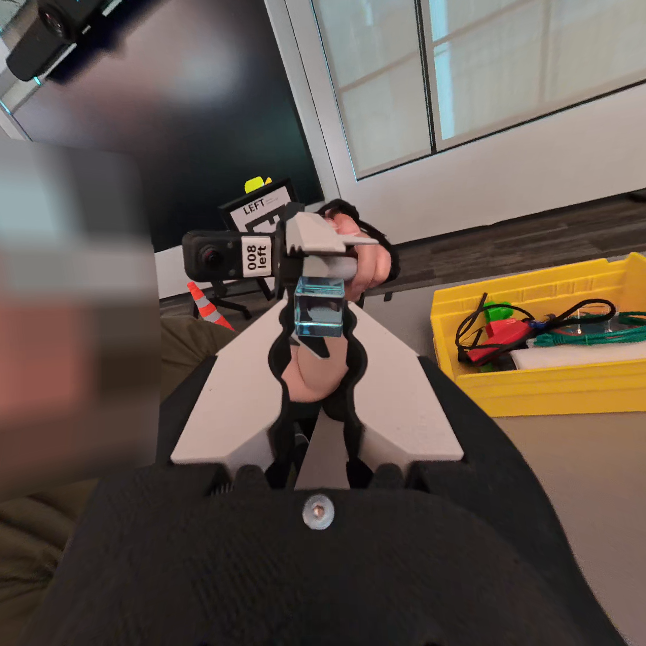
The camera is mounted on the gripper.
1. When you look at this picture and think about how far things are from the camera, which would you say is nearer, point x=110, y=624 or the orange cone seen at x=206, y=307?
Point x=110, y=624.
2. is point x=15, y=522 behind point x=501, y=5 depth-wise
No.
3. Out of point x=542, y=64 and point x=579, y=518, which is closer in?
Point x=579, y=518.
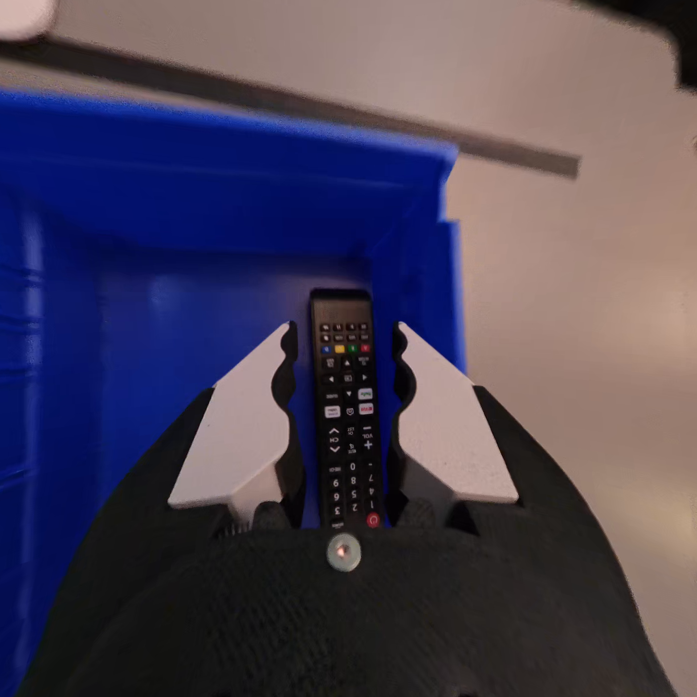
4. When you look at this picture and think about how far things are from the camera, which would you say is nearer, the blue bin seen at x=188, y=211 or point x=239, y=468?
Point x=239, y=468.
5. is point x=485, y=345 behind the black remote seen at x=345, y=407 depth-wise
Yes.
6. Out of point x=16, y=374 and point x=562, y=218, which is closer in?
Point x=16, y=374.
